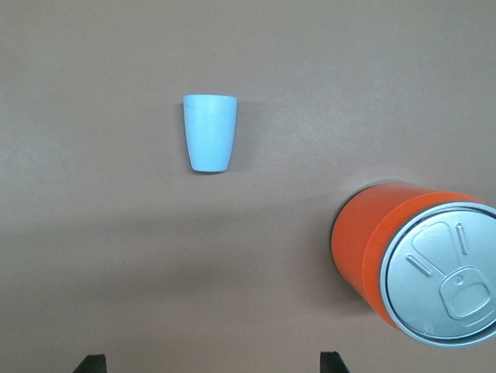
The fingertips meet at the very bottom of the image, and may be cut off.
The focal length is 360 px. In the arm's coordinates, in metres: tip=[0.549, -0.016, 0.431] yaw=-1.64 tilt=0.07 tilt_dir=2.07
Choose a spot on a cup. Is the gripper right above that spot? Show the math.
Cup: pixel (210, 114)
Where the gripper would land: (244, 222)
Offset right in the image ≈ -0.045 m
Offset up in the image ≈ 0.161 m
Image right, in the arm's axes = (cos(yaw), sin(yaw)) = (cos(-1.64), sin(-1.64)) = (-0.069, -0.998)
Image up, in the arm's axes = (-sin(yaw), cos(yaw)) = (0.998, -0.069)
Move = offset right × image right + offset up × image up = -0.045 × (-0.069, -0.998) + 0.161 × (0.998, -0.069) = (0.164, 0.034) m
Target = tip + move = (0.549, -0.016) + (0.164, 0.034) = (0.713, 0.018) m
Distance to move = √(0.164² + 0.034²) = 0.167 m
Lined up (within 0.02 m)? 0.167 ≥ 0.02, so no
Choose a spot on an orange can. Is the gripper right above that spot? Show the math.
Orange can: pixel (438, 261)
Where the gripper would land: (244, 222)
Offset right in the image ≈ 0.218 m
Offset up in the image ≈ -0.016 m
Image right, in the arm's axes = (cos(yaw), sin(yaw)) = (cos(-1.64), sin(-1.64)) = (-0.069, -0.998)
Image up, in the arm's axes = (-sin(yaw), cos(yaw)) = (0.998, -0.069)
Move = offset right × image right + offset up × image up = 0.218 × (-0.069, -0.998) + (-0.016) × (0.998, -0.069) = (-0.031, -0.216) m
Target = tip + move = (0.549, -0.016) + (-0.031, -0.216) = (0.518, -0.232) m
Distance to move = √((-0.031)² + (-0.216)²) = 0.218 m
Lined up (within 0.02 m)? 0.218 ≥ 0.02, so no
